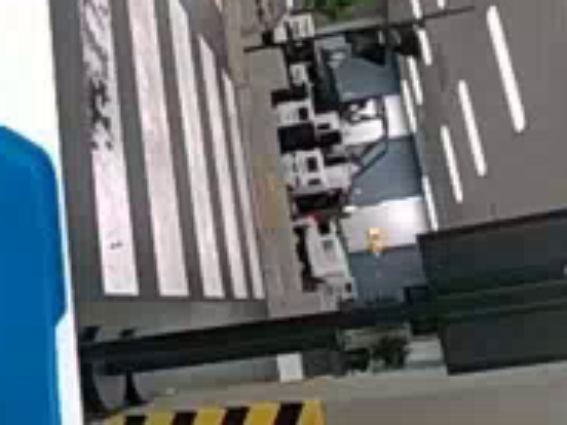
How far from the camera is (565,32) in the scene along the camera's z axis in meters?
5.031

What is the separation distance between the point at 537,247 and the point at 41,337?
4.775 ft

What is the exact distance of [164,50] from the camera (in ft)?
13.875

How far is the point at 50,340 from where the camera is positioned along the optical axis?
448mm

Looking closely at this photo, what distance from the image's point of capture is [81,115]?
2.702m

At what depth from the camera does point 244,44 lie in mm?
7530

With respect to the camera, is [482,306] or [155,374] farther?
[155,374]

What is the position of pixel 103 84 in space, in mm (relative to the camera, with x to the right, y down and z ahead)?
(-844, -598, 3016)

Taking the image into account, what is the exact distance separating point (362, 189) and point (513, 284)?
24.524 ft

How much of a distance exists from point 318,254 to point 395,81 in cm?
252.5

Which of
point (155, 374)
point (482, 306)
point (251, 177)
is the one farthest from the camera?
point (251, 177)

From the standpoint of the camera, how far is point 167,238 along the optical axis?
371.2 centimetres

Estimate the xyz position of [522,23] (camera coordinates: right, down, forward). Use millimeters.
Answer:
(1976, -1607, 5863)

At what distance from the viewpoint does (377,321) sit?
64.35 inches

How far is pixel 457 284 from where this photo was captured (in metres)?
1.672

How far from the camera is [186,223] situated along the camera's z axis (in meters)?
4.112

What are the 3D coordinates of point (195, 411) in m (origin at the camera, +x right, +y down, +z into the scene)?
(-0.322, 0.707, 2.439)

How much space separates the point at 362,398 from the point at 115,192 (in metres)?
1.382

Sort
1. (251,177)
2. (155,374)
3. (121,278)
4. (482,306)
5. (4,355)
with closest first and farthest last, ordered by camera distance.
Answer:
(4,355), (482,306), (121,278), (155,374), (251,177)

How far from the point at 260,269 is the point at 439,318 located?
206.15 inches

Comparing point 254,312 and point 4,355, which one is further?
point 254,312

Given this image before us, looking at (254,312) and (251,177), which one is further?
(251,177)

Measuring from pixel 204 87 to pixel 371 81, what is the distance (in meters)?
3.756
